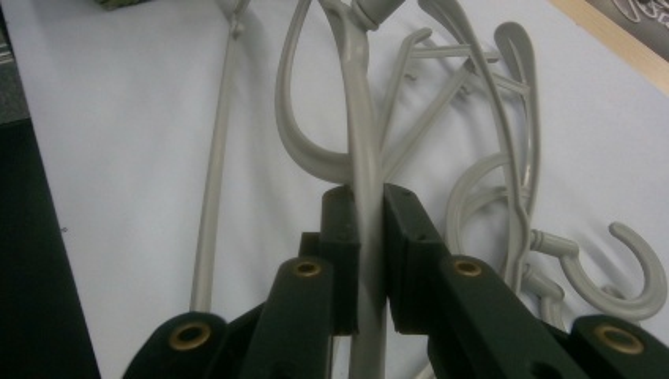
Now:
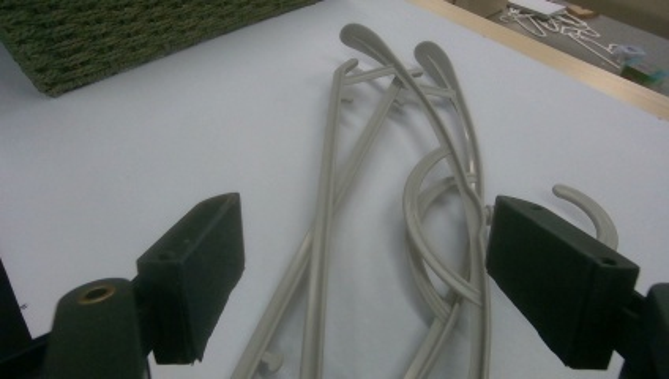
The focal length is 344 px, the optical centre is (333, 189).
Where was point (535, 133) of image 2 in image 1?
[606, 154]
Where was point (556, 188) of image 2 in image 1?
[613, 226]
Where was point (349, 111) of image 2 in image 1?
[410, 88]
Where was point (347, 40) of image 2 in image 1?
[425, 4]
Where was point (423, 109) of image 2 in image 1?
[490, 102]
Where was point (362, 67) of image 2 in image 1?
[435, 40]
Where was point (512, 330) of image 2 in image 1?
hidden
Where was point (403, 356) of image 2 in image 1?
[412, 361]
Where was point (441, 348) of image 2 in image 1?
hidden
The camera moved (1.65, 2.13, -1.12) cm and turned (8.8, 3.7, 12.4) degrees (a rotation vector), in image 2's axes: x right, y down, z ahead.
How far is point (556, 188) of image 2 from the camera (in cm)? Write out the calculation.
Match in image 1: (613, 226)
Lens distortion: small
With the camera's turn undone = (613, 226) rotated by (-8.8, -3.7, -12.4) degrees = (589, 220)
Shift in x = 589 - 556 = 33 px
Pixels from centre = 589 - 333 = 256 px
Depth = (focal length * move right - pixels from centre * move ahead) / shift = (344 * 1.65 - 256 * (-1.12)) / 33 = (567.6 - (-286.72)) / 33 = 854.32 / 33 = 25.9 cm
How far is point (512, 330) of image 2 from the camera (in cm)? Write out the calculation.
Match in image 1: hidden, so can't triangulate
Estimated depth ~ 19.9 cm
